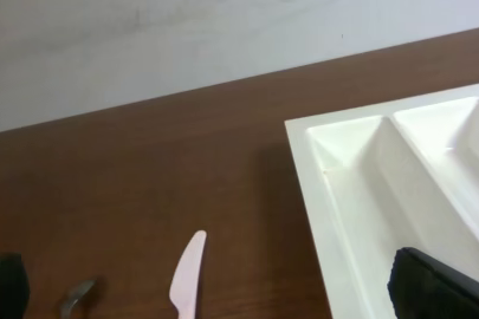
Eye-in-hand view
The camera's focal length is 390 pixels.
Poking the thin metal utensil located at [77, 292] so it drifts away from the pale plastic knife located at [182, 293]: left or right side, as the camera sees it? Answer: right
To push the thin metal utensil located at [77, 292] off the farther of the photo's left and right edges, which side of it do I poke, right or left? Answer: left
